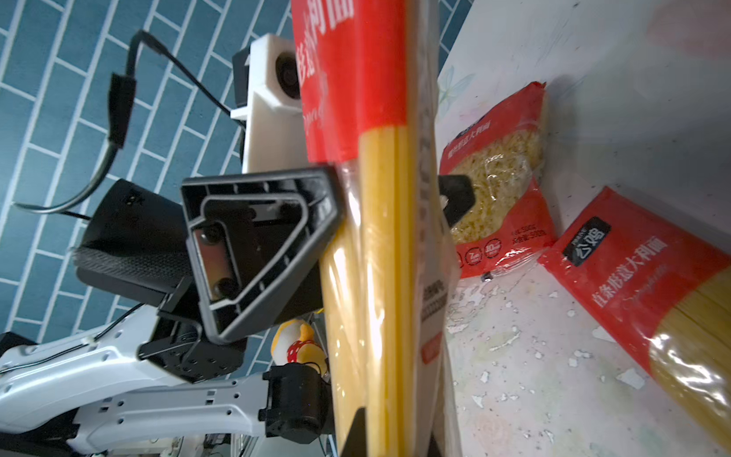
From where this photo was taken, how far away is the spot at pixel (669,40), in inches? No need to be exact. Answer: About 11 in
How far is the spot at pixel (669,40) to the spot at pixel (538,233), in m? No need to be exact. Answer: About 0.21 m
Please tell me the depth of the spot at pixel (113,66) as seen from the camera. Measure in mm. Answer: About 502 mm
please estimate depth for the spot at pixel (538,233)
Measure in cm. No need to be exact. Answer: About 28 cm
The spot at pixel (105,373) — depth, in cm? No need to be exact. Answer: About 24 cm
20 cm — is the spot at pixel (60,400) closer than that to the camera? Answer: No
